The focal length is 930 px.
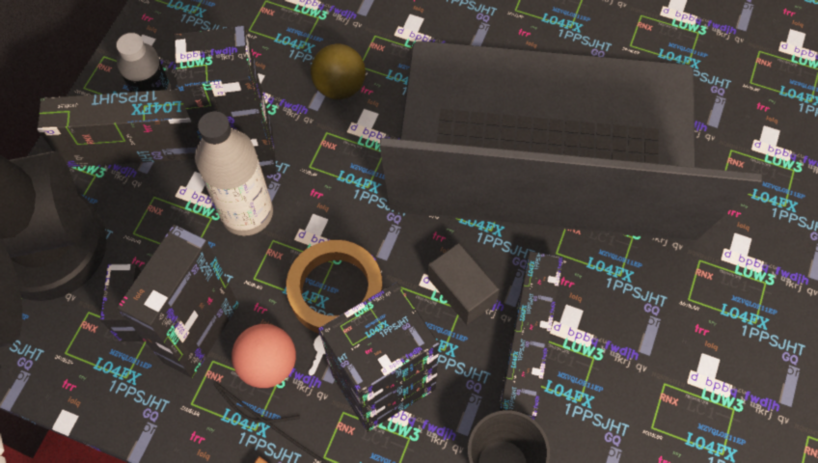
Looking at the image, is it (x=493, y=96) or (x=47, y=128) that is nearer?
(x=47, y=128)

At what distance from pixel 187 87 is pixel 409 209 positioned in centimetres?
28.9

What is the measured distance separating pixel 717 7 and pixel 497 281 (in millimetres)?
486

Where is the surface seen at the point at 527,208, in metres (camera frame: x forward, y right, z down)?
(1.009, 0.129, -0.025)

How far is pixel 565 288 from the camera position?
40.99 inches

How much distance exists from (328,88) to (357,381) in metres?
0.41

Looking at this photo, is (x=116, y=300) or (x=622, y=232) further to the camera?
(x=622, y=232)

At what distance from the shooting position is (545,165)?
868mm

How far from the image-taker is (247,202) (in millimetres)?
1002

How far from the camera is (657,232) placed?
41.11 inches

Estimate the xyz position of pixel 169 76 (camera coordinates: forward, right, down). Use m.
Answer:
(1.164, -0.301, -0.195)

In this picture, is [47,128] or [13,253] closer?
[13,253]

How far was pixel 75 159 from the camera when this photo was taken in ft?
3.59

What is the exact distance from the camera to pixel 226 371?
1.00 meters

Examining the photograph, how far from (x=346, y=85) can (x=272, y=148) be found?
116 mm

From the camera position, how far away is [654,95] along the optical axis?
1.13m

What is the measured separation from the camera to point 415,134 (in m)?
1.11
